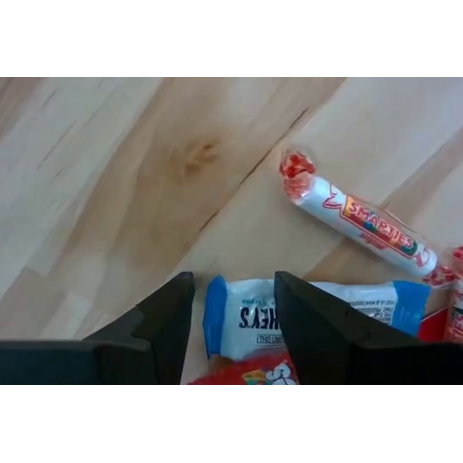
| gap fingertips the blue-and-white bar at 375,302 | 0.057 m. |
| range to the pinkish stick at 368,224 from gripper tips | 0.052 m. |
